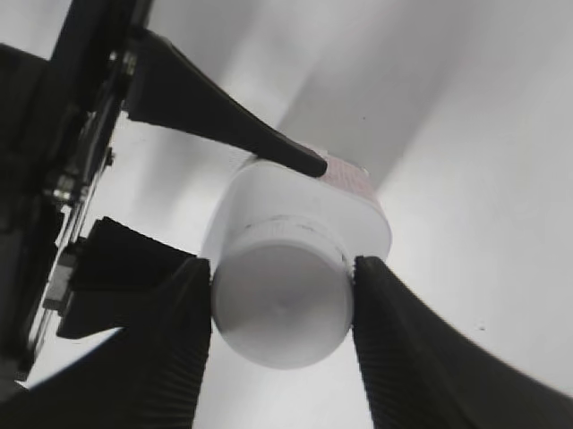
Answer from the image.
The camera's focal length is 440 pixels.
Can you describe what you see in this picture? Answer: Dark gripper fingers reach in around a pale object with a smooth rounded end, above a plain light surface.
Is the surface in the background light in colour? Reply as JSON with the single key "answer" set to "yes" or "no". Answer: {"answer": "yes"}
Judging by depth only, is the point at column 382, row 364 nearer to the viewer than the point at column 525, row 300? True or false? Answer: true
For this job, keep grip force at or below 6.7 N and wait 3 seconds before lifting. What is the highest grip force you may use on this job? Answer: 6.7 N
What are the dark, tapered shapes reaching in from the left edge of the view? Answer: Gripper fingers
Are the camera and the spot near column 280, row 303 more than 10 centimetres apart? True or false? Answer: true
